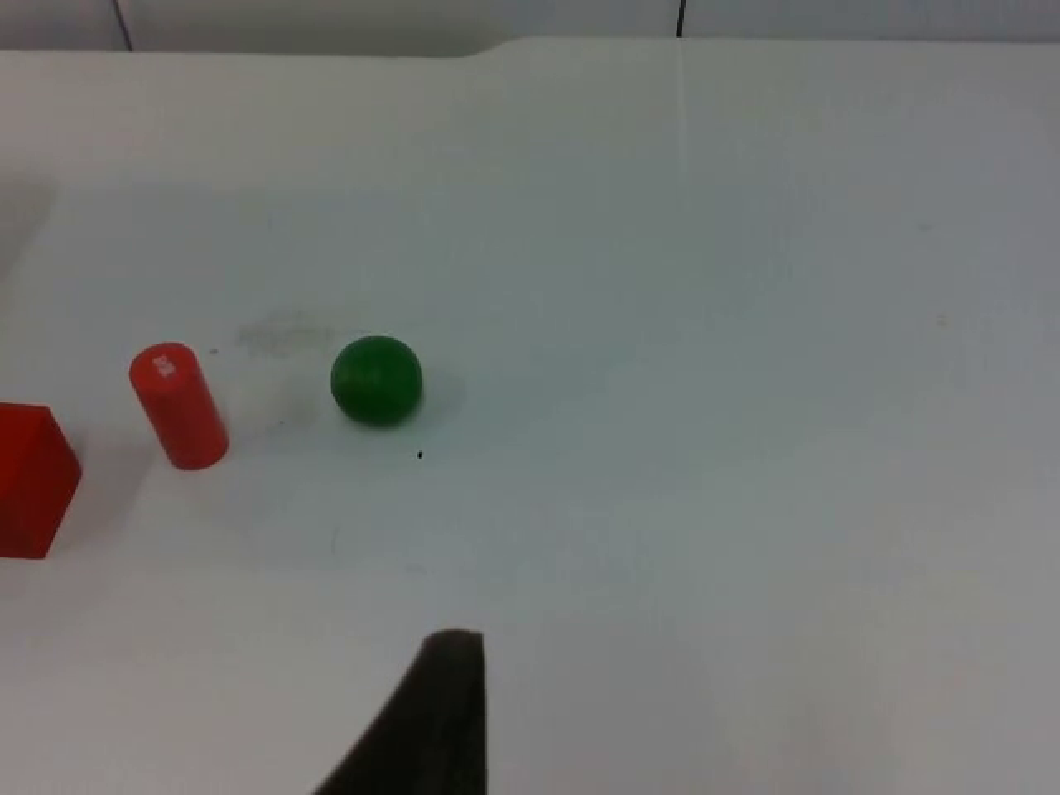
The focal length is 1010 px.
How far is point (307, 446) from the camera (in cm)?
48.9
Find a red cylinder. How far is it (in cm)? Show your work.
Pixel: (168, 380)
Endpoints: (151, 420), (208, 393)
Span in the image = √((208 - 151)² + (420 - 393)²) = 63 px
Actual span ≈ 2.7 cm
Depth = focal length × actual span / span in the image = 1010 × 2.7 / 63 = 43.3 cm
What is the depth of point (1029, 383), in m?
0.516
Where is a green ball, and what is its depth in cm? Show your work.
Pixel: (376, 376)
Endpoints: (330, 380), (421, 380)
Span in the image = 421 - 330 = 91 px
Actual span ≈ 4.3 cm
Depth = focal length × actual span / span in the image = 1010 × 4.3 / 91 = 47.7 cm
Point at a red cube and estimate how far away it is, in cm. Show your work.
Pixel: (38, 462)
Endpoints: (40, 406), (40, 557)
Span in the image = 557 - 406 = 151 px
Actual span ≈ 6.7 cm
Depth = focal length × actual span / span in the image = 1010 × 6.7 / 151 = 44.8 cm
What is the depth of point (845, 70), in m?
0.706
